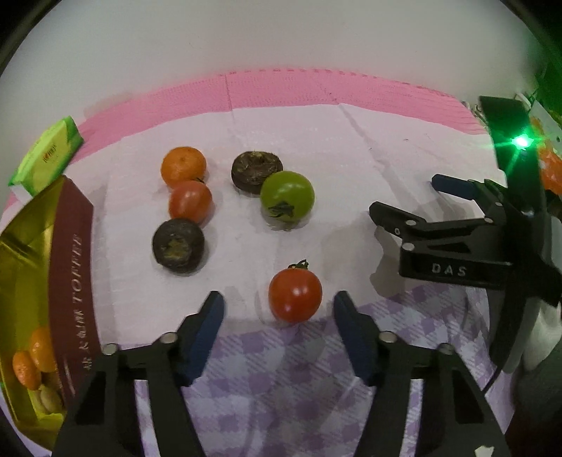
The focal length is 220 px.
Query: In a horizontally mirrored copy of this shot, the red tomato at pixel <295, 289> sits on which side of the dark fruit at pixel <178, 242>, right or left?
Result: Left.
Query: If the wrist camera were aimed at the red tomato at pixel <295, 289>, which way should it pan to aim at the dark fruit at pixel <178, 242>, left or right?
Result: Left.
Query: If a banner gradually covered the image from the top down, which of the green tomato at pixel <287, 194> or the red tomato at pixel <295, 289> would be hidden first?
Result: The green tomato.
